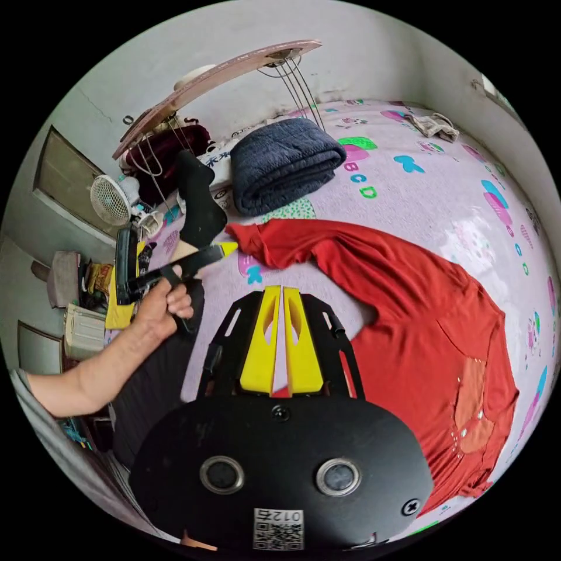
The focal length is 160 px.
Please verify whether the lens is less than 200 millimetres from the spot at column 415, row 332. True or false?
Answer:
False.
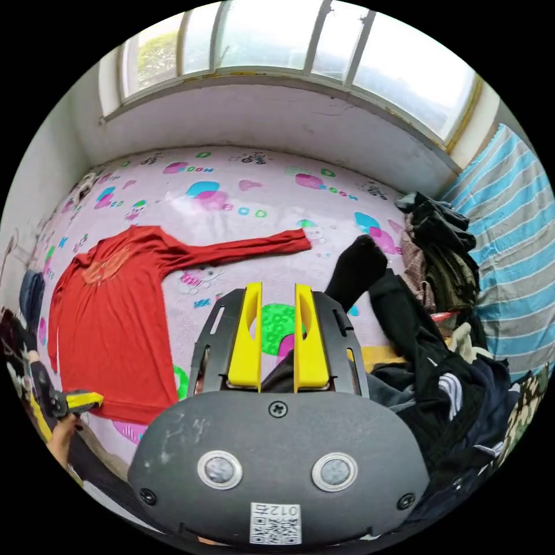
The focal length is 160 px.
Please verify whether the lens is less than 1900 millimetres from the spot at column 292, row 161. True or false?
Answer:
True.
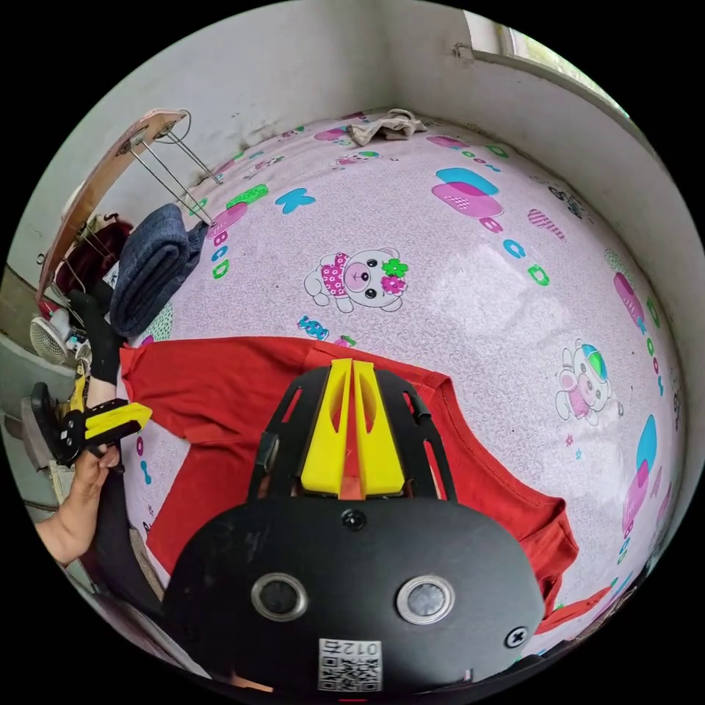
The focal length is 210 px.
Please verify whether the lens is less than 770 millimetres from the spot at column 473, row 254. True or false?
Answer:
True.
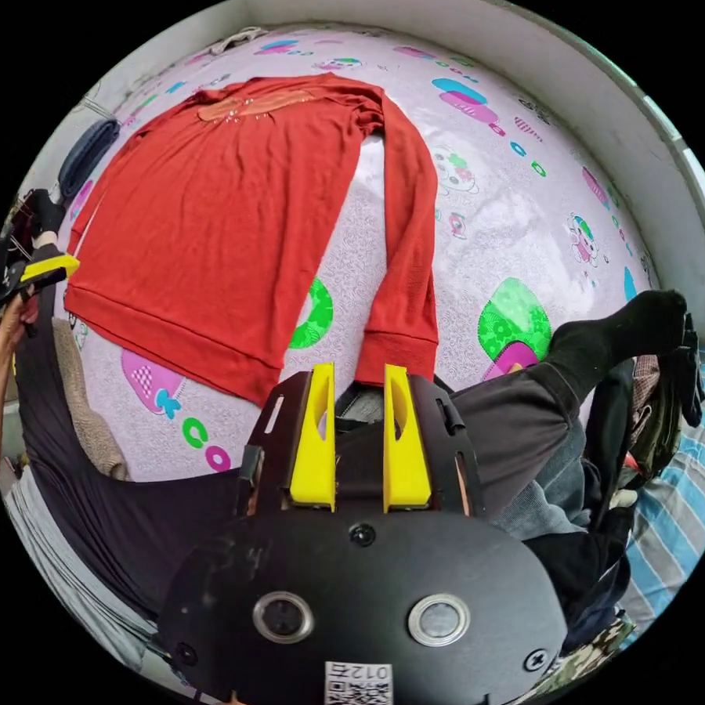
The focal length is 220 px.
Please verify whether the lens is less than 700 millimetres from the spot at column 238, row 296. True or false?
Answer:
True.
